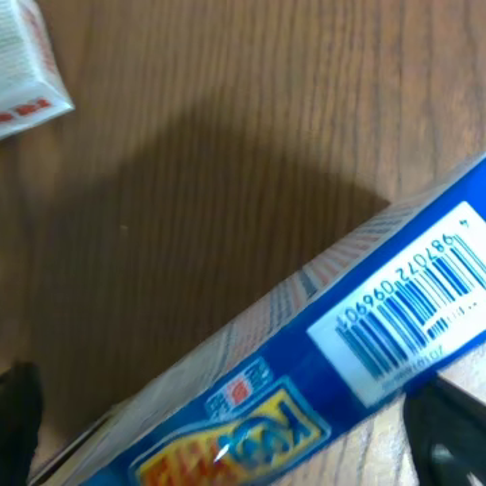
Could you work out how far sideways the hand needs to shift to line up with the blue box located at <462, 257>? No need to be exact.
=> 0.04m right
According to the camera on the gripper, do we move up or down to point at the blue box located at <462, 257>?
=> Up
